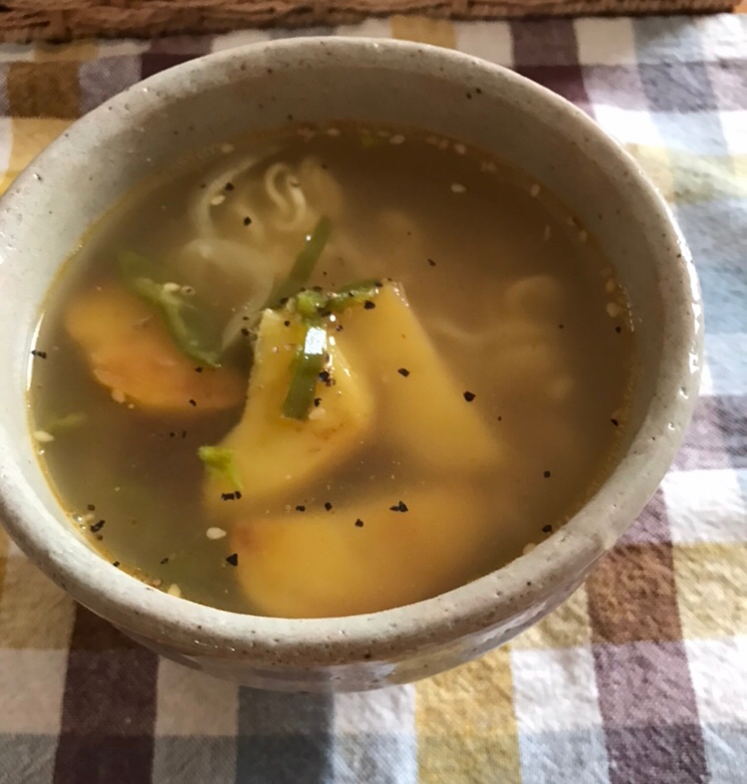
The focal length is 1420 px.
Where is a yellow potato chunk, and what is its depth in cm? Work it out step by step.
Position in the image: (361, 554)
Edge pixels: (237, 574), (488, 532)
Apparent size = sqrt((488 - 237)^2 + (574 - 532)^2) = 254 px
True size ≈ 4.1 cm
Depth = focal length * true size / apparent size = 1420 * 4.1 / 254 = 22.9 cm
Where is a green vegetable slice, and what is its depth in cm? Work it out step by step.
Position in the image: (173, 309)
Edge pixels: (122, 252), (219, 366)
Apparent size = sqrt((219 - 122)^2 + (366 - 252)^2) = 150 px
True size ≈ 2.7 cm
Depth = focal length * true size / apparent size = 1420 * 2.7 / 150 = 25.6 cm
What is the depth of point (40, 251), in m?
0.24
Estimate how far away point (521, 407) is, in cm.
24.5
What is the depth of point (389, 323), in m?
0.25
